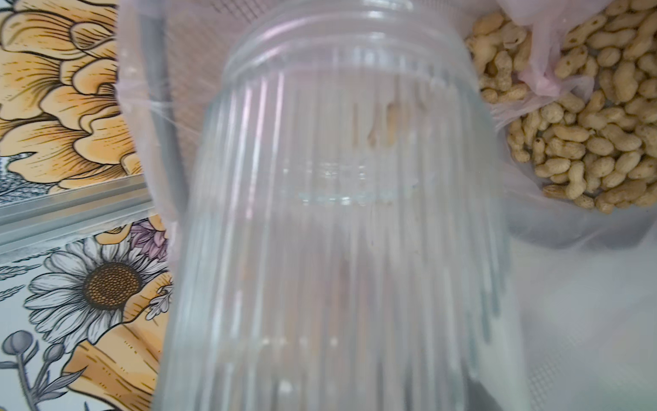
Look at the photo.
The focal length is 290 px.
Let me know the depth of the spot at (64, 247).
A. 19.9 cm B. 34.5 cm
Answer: B
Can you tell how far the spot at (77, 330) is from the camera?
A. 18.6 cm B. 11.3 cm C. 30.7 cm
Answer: C
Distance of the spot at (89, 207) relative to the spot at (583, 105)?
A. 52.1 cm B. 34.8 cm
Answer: A
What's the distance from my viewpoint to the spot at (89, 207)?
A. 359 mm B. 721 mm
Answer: A
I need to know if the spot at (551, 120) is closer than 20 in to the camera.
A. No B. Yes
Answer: B
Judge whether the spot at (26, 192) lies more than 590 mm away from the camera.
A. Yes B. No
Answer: B
